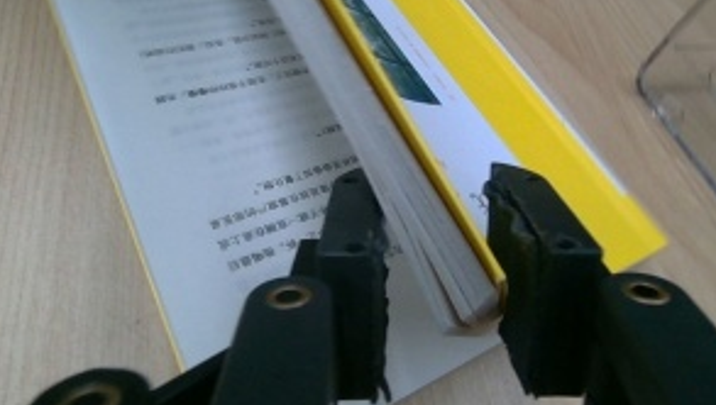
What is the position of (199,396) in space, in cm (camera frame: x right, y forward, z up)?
(-1.8, 6.5, -2.3)

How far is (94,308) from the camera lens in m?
0.136

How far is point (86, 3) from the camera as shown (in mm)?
188

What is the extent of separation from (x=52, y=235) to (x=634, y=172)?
197 mm

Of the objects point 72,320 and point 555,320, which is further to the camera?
point 72,320

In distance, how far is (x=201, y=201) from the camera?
0.157 m

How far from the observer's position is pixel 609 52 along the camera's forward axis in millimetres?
239

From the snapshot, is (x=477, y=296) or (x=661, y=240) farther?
(x=661, y=240)

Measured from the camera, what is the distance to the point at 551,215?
0.082m

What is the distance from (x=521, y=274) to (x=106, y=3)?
0.178m

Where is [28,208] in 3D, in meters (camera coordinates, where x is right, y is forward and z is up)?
(-0.087, 0.146, -0.001)

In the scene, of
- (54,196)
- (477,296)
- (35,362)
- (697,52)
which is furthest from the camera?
(697,52)

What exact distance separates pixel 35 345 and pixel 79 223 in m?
0.032

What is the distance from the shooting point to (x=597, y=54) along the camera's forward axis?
236mm

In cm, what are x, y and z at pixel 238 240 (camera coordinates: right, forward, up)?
(-3.3, 15.3, -1.0)

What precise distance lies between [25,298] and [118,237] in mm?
25

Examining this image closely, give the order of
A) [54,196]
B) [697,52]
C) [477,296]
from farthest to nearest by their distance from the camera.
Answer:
1. [697,52]
2. [54,196]
3. [477,296]

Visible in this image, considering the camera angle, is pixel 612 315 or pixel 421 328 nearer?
pixel 612 315

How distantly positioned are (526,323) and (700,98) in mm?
213

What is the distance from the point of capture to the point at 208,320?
139 millimetres

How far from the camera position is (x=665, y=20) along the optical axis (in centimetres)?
26.6

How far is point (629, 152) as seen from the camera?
205 millimetres
